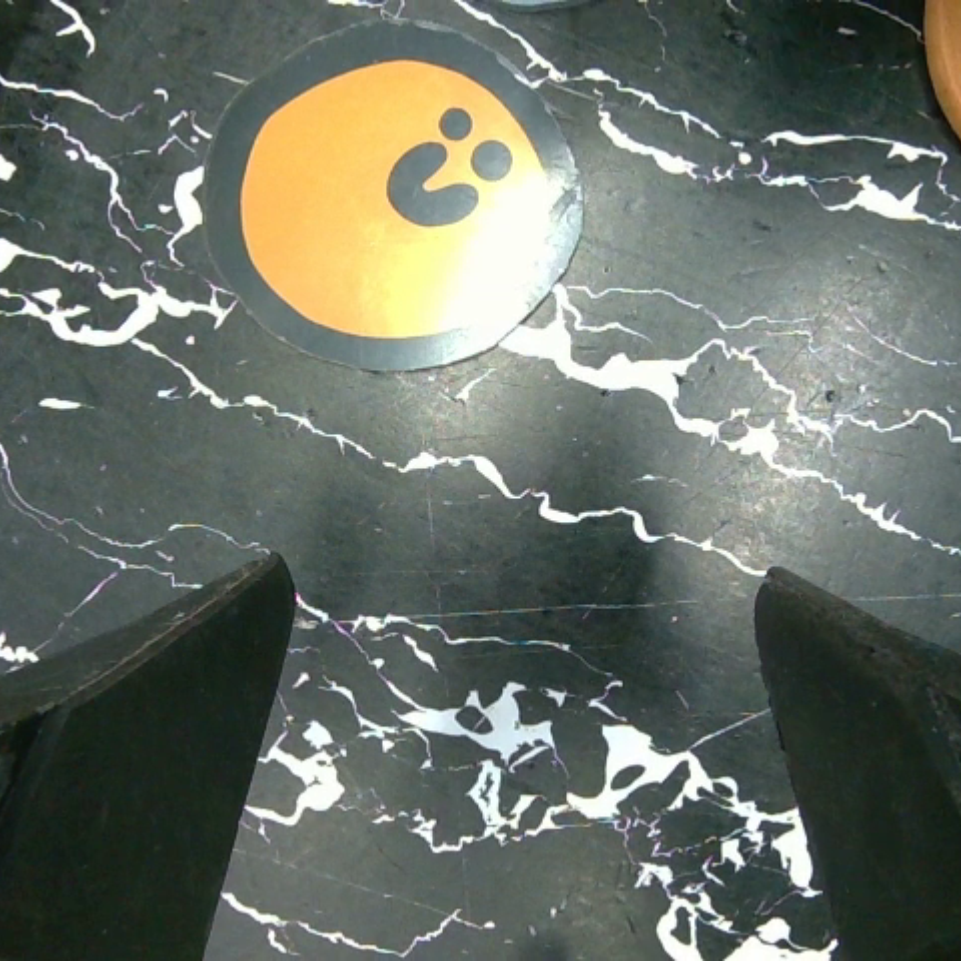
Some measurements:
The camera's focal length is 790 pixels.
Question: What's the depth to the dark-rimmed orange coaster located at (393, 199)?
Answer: Approximately 19.1 centimeters.

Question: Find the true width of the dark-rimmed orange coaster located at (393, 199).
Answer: About 8.7 centimeters across.

